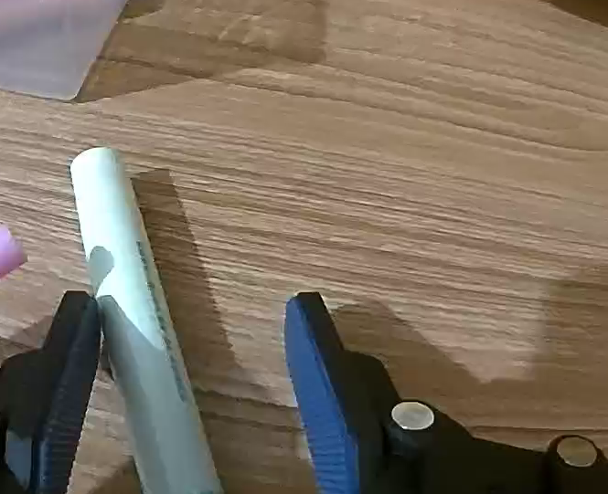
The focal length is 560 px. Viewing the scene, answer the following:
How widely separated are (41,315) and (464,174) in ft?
0.443

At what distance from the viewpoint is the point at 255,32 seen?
0.667ft

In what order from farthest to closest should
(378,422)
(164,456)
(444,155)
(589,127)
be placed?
(589,127) → (444,155) → (164,456) → (378,422)

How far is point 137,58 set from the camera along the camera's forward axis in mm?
185

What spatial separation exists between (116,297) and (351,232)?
7.0cm

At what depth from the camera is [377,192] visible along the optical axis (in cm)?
17.1

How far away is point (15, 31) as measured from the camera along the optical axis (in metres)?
0.143

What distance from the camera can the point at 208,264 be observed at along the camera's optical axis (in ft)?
0.484

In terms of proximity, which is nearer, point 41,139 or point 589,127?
point 41,139

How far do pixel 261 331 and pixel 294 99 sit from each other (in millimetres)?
85

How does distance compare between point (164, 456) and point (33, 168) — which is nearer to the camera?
point (164, 456)

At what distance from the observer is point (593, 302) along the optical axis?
0.538 feet

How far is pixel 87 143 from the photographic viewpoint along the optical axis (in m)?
0.161

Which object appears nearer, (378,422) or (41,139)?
(378,422)

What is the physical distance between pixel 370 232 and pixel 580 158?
9.9cm

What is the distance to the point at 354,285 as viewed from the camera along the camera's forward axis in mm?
153

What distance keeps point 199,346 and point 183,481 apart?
0.039m

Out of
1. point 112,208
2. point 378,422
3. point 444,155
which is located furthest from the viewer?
point 444,155

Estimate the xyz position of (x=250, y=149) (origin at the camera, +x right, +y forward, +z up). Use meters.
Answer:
(-0.016, 0.171, 0.030)

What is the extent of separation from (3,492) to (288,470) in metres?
0.072

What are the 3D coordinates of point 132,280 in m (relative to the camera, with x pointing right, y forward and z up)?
(-0.038, 0.124, -0.008)

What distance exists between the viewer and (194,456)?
106mm

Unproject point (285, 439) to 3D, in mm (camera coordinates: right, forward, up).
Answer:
(-3, 127, -45)
